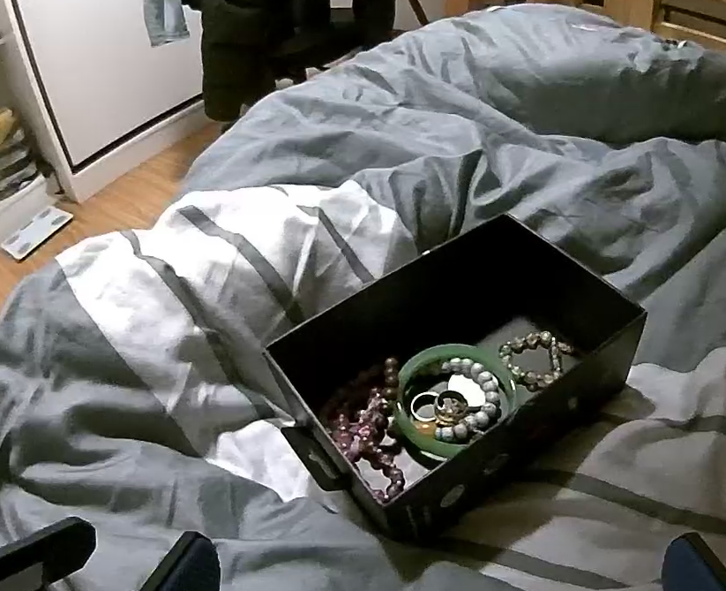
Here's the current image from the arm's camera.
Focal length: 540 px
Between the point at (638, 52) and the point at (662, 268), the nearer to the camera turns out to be the point at (662, 268).
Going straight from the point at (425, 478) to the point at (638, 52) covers 46 cm.
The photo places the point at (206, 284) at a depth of 30 cm.
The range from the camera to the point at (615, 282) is 36 cm.
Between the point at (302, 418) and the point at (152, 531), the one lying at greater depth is the point at (302, 418).
